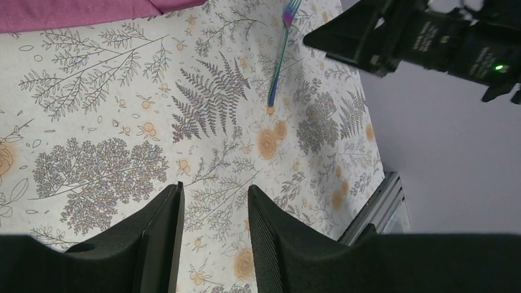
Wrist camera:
> From the fingertips, how far forward (along the gripper axis) is the cloth at 2,3? No need to be exact. Write numbers in words.
fifteen centimetres
> Tell me which way, left or right, the TCP should go for the cloth at 2,3.
left
